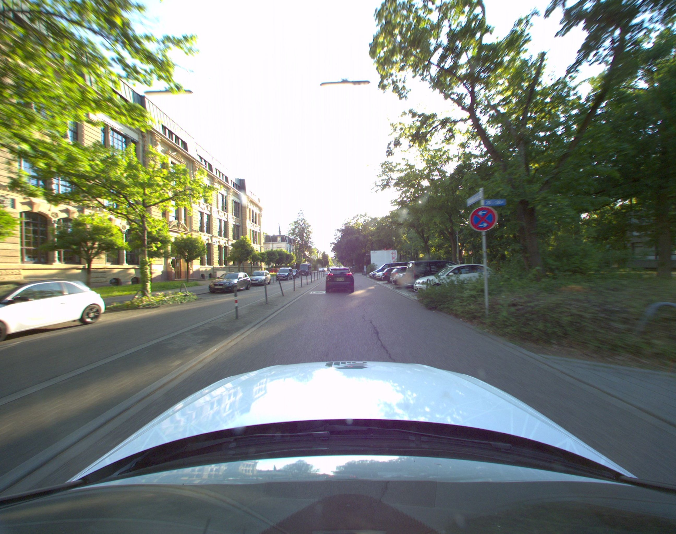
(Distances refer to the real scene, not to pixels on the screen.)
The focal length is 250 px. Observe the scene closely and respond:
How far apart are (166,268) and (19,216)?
18796 millimetres

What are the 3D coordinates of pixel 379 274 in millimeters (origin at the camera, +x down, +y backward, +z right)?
(944, -27687, 4032)

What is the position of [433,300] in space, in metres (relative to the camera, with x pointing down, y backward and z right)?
(1.22, -9.04, 3.26)

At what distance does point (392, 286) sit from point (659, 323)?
14704mm

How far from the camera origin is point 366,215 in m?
76.9

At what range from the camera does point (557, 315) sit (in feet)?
15.5

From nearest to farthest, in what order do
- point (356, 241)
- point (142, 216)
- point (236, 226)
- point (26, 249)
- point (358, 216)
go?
point (142, 216) < point (26, 249) < point (236, 226) < point (356, 241) < point (358, 216)

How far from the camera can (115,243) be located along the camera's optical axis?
15.6 meters

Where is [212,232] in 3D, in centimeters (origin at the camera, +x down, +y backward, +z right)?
(-521, -4041, -2074)

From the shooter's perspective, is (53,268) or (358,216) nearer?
(53,268)

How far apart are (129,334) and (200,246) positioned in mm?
20835

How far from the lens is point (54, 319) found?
273 inches

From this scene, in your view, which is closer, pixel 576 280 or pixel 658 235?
pixel 576 280

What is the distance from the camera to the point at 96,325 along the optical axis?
307 inches

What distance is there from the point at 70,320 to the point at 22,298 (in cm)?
127

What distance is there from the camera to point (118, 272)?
23309mm

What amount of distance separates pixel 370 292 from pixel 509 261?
23.4 ft

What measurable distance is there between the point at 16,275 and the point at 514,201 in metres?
27.4

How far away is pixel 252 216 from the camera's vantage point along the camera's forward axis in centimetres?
5722

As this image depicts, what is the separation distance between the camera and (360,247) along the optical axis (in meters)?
70.0

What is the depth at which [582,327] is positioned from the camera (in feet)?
14.3

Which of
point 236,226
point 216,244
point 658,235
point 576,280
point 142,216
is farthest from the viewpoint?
point 236,226

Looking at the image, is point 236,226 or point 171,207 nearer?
point 171,207
